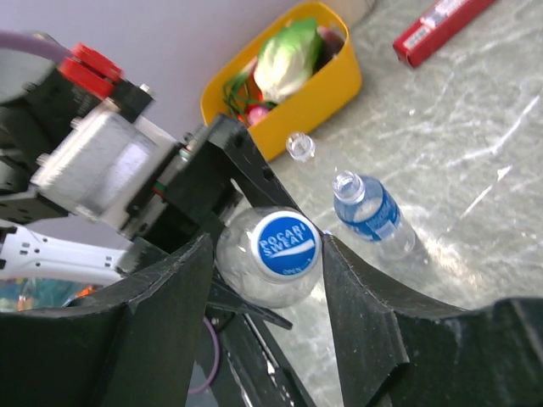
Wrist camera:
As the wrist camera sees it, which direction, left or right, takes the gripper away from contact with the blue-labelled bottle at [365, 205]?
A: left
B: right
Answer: A
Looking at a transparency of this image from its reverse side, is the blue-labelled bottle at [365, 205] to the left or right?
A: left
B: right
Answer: A
